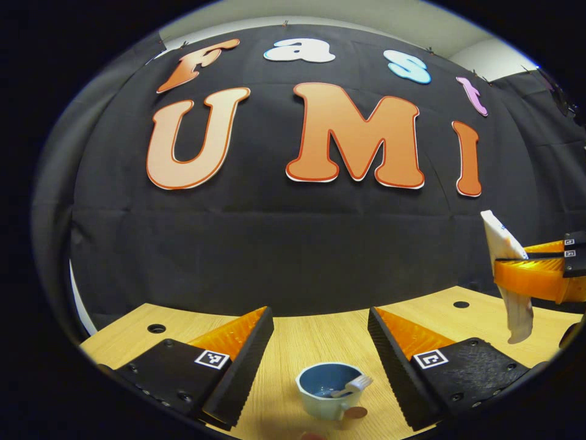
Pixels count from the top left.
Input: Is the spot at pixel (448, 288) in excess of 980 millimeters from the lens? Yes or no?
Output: No
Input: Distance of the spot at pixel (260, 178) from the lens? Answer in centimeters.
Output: 43.8 centimeters
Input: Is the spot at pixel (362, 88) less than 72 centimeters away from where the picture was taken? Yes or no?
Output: Yes
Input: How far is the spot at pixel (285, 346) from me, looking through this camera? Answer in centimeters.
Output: 35.0 centimeters
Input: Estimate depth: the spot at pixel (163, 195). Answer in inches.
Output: 17.0 inches
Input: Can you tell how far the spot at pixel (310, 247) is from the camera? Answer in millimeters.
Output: 465 millimeters
